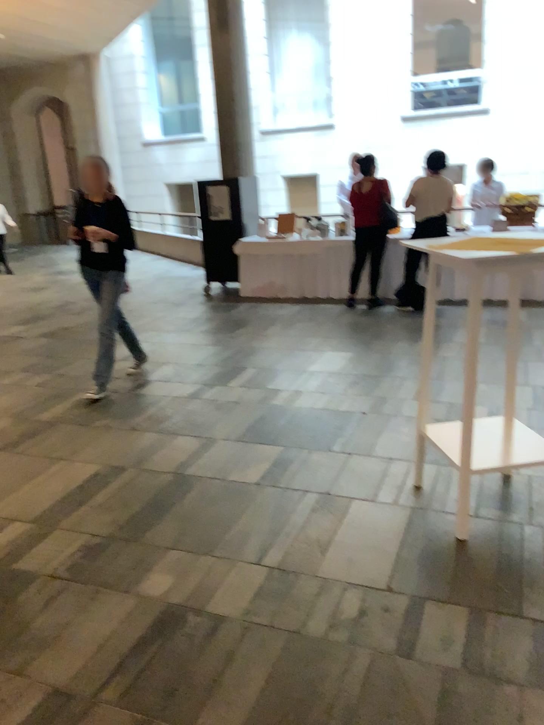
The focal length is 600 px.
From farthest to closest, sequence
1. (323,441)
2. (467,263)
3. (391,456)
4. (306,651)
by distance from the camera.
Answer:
(323,441) → (391,456) → (467,263) → (306,651)

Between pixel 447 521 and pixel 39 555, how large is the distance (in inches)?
69.7

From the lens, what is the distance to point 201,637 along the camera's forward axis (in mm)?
2061

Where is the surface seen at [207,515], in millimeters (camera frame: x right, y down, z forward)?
(-308, 722, 2805)

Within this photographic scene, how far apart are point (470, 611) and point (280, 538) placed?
0.83 metres

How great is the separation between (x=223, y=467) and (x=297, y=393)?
1161 millimetres

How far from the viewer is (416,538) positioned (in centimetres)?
253

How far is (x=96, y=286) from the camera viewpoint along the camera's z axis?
4.58 meters

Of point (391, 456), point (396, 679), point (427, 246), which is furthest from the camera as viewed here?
point (391, 456)

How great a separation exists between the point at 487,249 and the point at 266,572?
152 centimetres

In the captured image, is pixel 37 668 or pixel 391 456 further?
pixel 391 456

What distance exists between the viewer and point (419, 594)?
7.21 ft

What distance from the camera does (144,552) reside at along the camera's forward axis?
256 centimetres

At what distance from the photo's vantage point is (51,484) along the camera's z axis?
10.5 ft

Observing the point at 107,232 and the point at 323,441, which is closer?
the point at 323,441

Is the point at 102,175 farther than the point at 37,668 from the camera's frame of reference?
Yes

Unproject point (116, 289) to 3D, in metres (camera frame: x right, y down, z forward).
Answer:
(-1.21, -0.55, 4.64)

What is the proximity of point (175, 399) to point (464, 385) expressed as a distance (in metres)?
2.41

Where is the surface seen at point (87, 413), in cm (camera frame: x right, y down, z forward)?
(-127, 37, 414)

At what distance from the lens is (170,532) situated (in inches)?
106

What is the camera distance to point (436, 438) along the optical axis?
2.65 m

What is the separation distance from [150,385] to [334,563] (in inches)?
102

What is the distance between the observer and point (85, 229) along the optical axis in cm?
437
